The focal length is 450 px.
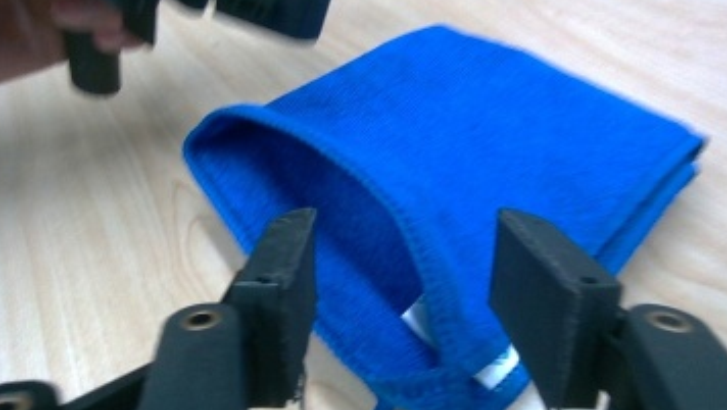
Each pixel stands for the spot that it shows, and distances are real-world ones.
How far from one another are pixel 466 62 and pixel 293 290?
0.536 ft

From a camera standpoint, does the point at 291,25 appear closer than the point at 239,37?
Yes

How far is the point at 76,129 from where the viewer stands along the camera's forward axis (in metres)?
0.273

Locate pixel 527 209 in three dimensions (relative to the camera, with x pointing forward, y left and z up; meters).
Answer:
(0.156, -0.058, -0.002)

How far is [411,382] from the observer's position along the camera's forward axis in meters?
0.103

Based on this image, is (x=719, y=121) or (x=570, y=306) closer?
(x=570, y=306)

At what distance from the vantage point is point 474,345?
11.4 centimetres

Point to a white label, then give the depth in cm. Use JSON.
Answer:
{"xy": [415, 323], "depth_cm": 13.0}

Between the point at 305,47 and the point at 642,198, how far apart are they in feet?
0.721

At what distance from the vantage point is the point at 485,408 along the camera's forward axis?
4.05 inches

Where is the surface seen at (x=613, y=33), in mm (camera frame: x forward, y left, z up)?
(241, -136, 93)

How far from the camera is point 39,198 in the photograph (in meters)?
0.236

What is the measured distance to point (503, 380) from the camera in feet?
0.349

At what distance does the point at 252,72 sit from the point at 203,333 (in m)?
0.244

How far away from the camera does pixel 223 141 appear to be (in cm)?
18.9

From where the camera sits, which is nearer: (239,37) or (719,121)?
(719,121)

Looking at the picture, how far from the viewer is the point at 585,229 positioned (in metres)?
0.138

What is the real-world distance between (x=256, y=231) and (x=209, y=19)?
240 millimetres
